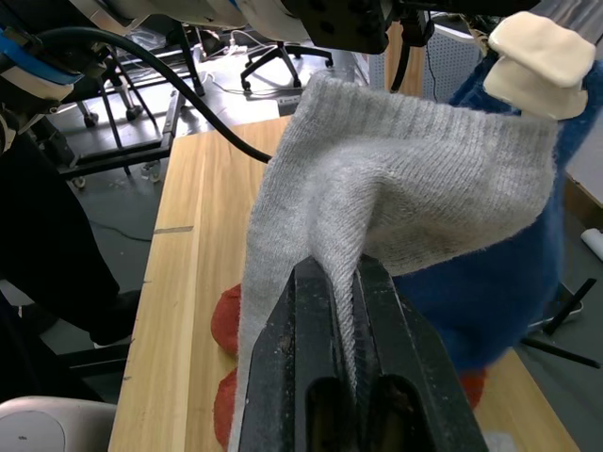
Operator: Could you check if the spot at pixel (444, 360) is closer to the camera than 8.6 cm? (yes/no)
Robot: yes
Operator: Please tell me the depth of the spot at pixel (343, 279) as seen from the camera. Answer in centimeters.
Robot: Looks like 7.7 cm.
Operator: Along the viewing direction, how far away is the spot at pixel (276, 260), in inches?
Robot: About 4.2 in.
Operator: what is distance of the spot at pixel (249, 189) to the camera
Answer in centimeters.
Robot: Approximately 46.5 cm.
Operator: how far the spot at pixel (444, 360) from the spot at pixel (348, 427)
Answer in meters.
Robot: My estimate is 0.020 m.
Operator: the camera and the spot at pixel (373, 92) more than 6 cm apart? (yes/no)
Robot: yes
